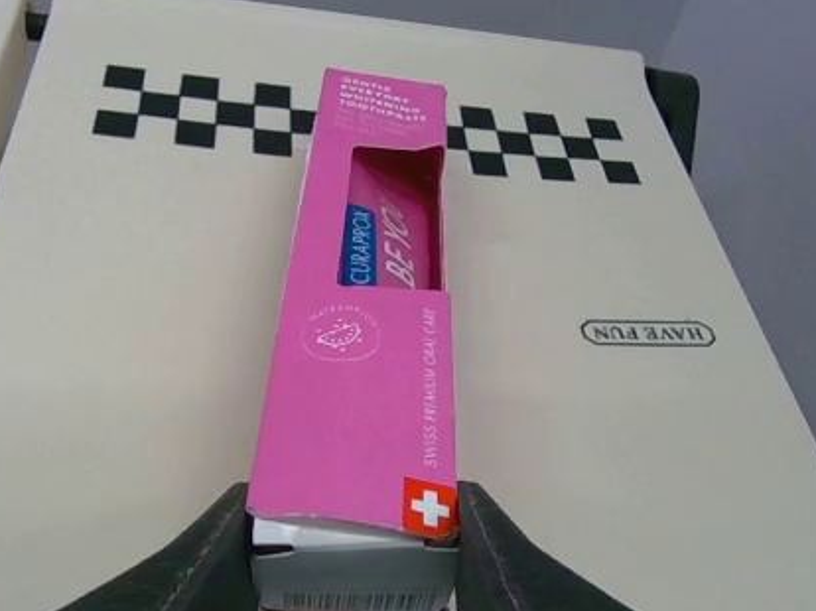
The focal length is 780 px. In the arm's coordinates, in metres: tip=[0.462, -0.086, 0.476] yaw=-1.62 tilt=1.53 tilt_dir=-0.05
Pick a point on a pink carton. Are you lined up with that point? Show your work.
Pink carton: pixel (351, 491)
Going straight down, the gripper lands at: (358, 500)
Gap right in the image ≈ -0.004 m
Gap up in the image ≈ -0.010 m
Image right, in the arm's axes = (cos(yaw), sin(yaw)) = (cos(-1.62), sin(-1.62)) = (-0.049, -0.999)
Image up, in the arm's axes = (-sin(yaw), cos(yaw)) = (0.999, -0.049)
Move = gap right × image right + gap up × image up = -0.004 × (-0.049, -0.999) + (-0.010) × (0.999, -0.049) = (-0.010, 0.004) m
Target = tip + move = (0.462, -0.086) + (-0.010, 0.004) = (0.452, -0.082) m
Length of the move = √((-0.010)² + 0.004²) = 0.011 m
Lined up (within 0.02 m)? 0.011 < 0.02, so yes
